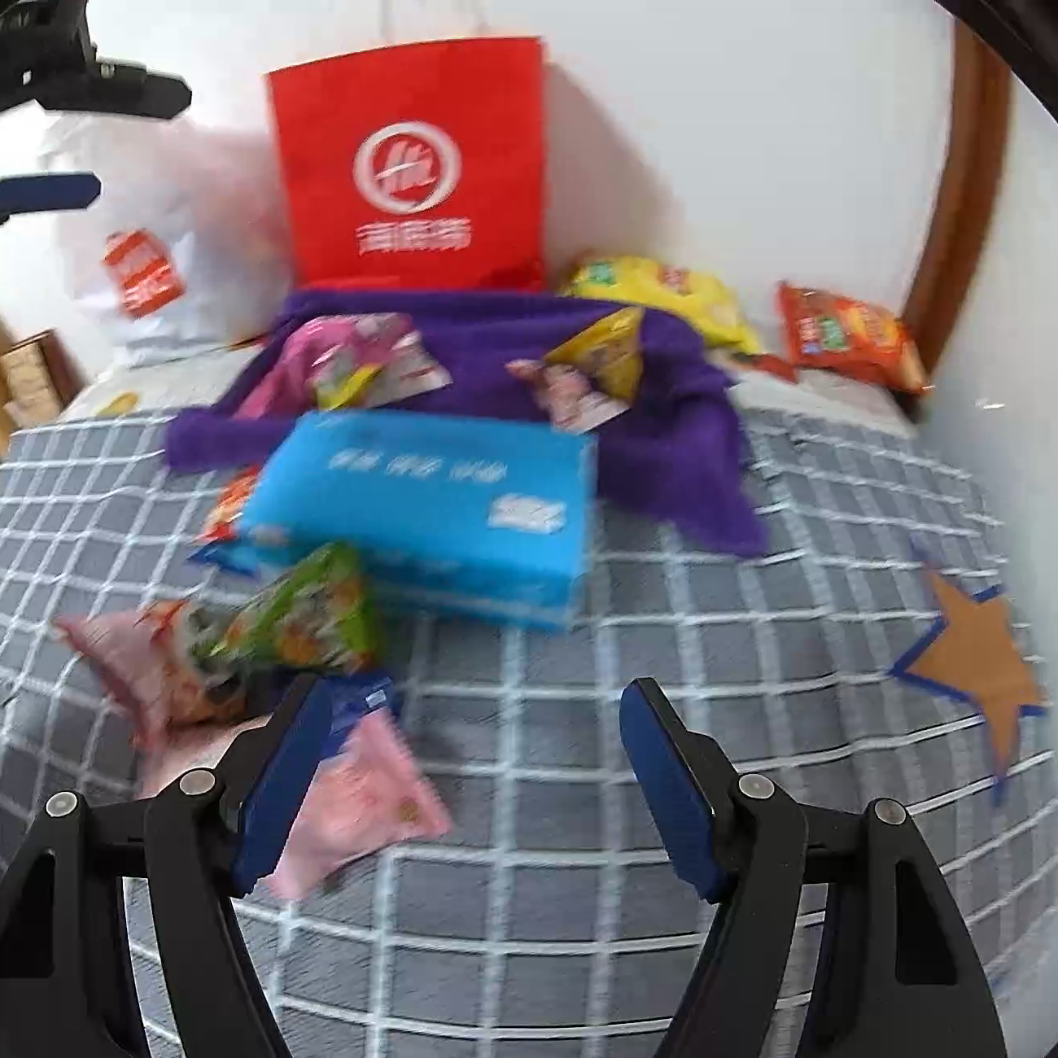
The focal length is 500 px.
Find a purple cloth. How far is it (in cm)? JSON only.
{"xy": [670, 456], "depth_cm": 25.3}
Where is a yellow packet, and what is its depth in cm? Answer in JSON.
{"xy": [701, 299], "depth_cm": 39.7}
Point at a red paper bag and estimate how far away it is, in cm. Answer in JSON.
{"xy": [413, 152], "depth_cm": 30.8}
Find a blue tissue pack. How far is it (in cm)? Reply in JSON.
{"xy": [462, 516], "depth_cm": 20.4}
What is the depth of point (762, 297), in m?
0.450
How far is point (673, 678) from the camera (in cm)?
21.5
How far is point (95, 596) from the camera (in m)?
0.251
